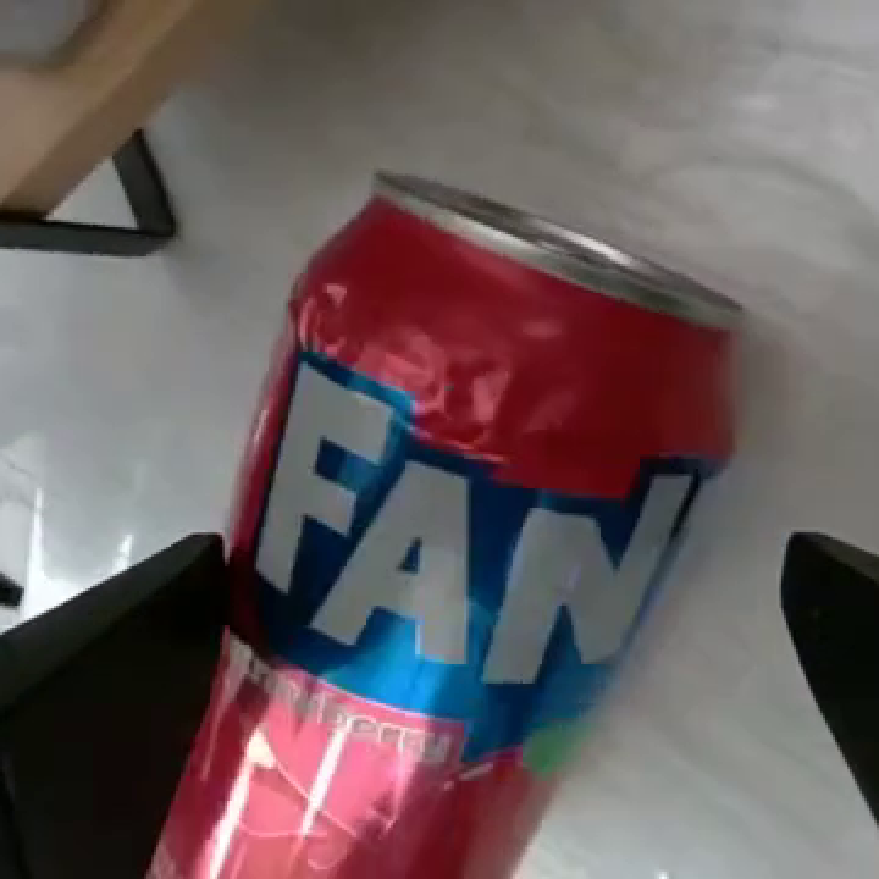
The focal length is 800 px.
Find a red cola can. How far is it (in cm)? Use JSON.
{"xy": [489, 443], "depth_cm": 8.7}
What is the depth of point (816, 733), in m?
0.140
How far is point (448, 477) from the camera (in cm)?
8.8
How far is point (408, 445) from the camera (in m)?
0.088
